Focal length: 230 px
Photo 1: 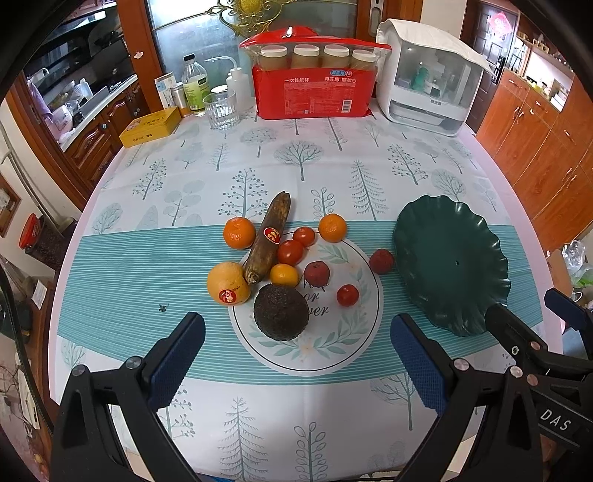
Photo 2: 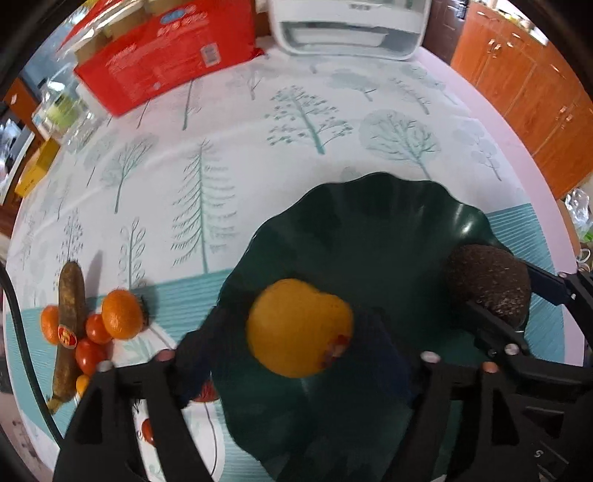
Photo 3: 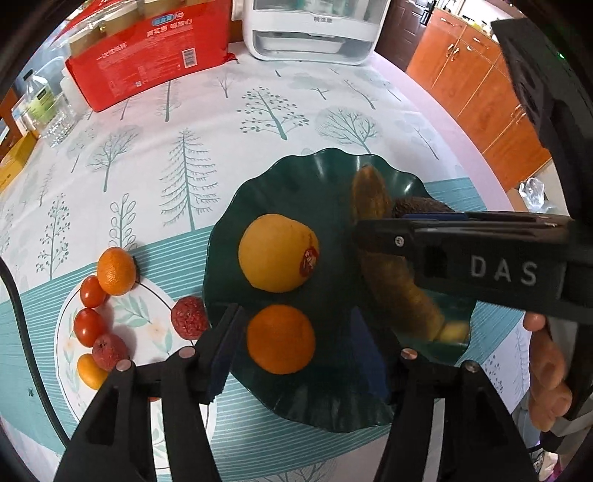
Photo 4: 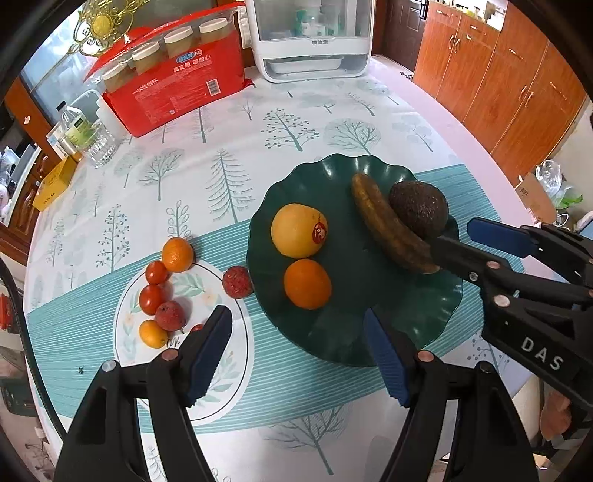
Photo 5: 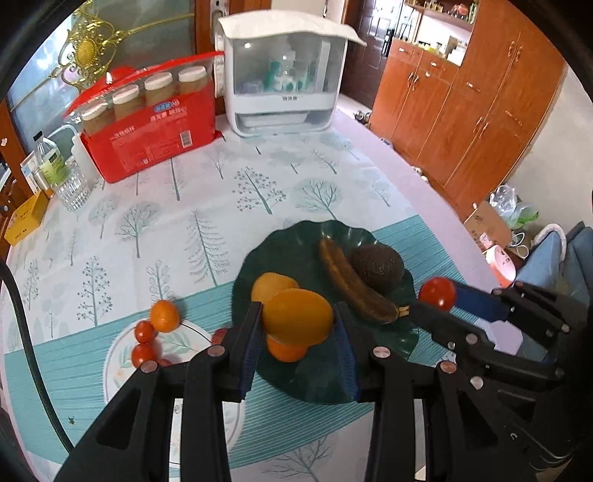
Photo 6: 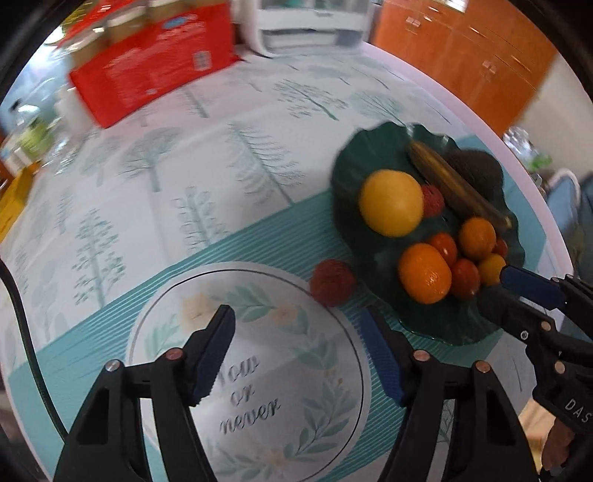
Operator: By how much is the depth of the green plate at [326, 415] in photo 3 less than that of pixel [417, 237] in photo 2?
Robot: 2.2 cm
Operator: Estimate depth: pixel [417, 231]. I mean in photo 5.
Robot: 37.6 cm
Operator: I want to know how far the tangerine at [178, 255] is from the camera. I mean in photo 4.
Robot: 22.7 cm
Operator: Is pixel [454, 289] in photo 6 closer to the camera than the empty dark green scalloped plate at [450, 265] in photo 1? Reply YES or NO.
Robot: YES
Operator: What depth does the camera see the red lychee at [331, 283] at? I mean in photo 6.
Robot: 15.0 cm
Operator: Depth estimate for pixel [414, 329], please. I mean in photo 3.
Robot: 15.1 cm
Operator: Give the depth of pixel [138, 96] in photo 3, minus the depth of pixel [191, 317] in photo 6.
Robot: 10.1 cm
